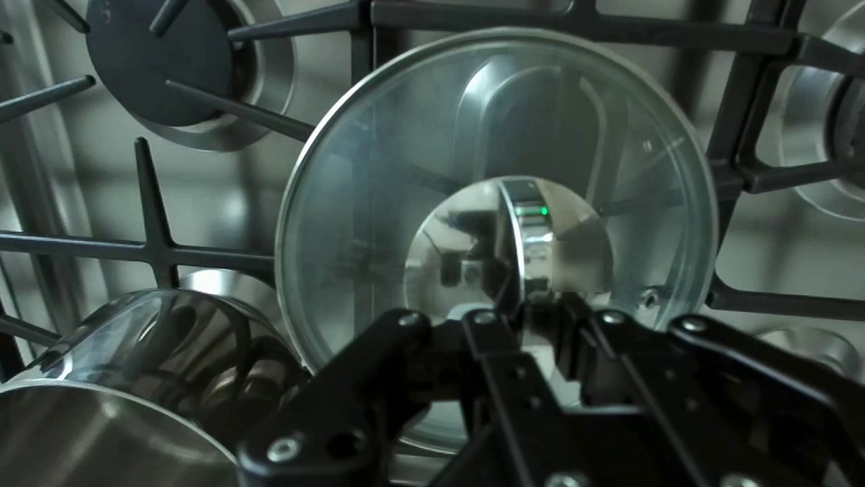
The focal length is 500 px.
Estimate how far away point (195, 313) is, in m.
0.30
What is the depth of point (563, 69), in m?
0.18
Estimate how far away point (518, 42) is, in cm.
17.9
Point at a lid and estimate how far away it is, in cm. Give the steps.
Position in the image: (509, 103)
Endpoints: (281, 216), (705, 160)
Size in the image = √((705 - 281)² + (216 - 160)²) = 428 px
Actual size ≈ 16.6 cm
Depth = focal length × actual size / size in the image = 500 × 16.6 / 428 = 19.4 cm
